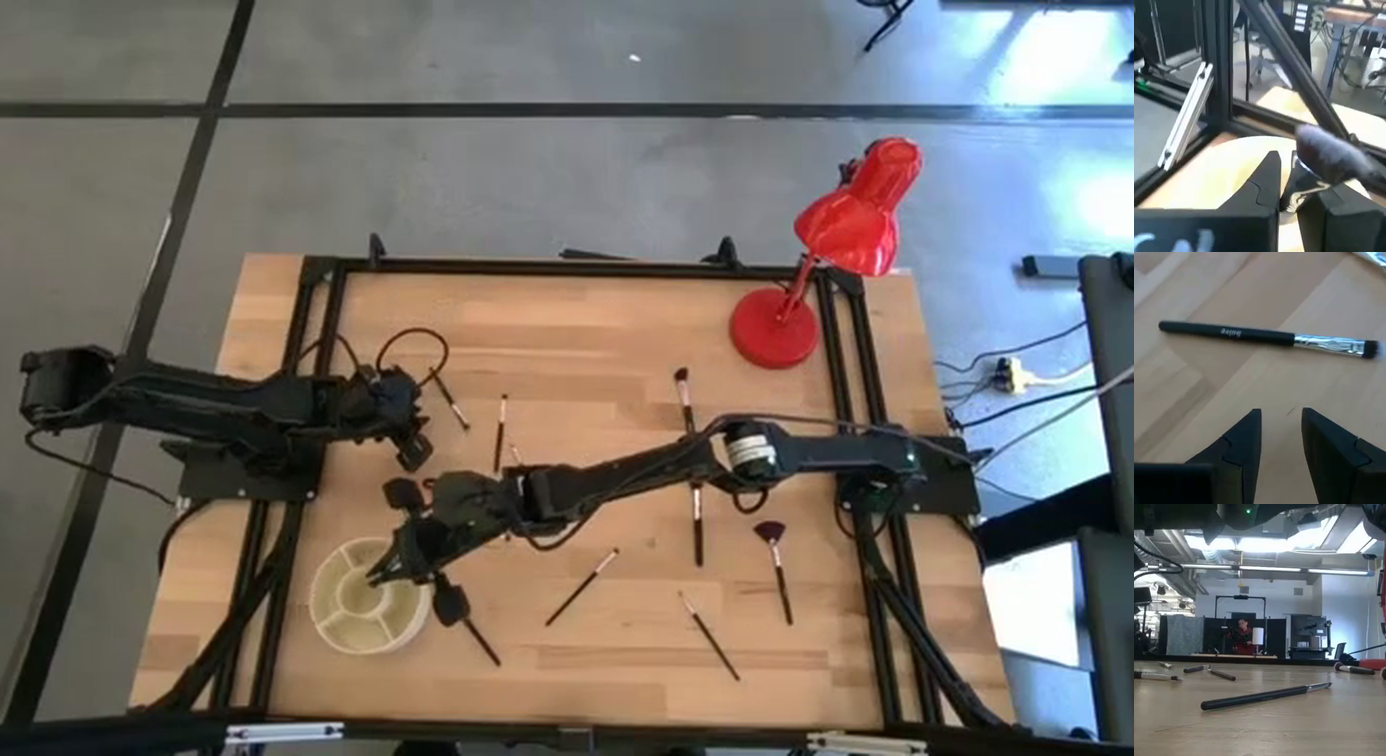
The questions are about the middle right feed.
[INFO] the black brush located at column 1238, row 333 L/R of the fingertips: left
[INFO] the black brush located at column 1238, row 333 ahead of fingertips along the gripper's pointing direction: 3.8 cm
